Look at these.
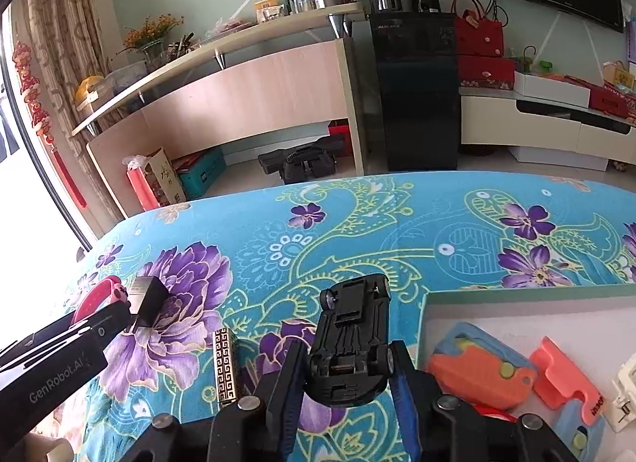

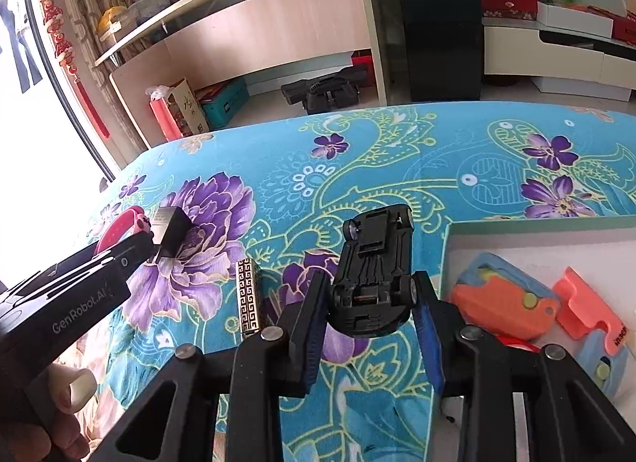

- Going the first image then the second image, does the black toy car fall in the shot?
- No
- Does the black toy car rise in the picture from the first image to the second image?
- Yes
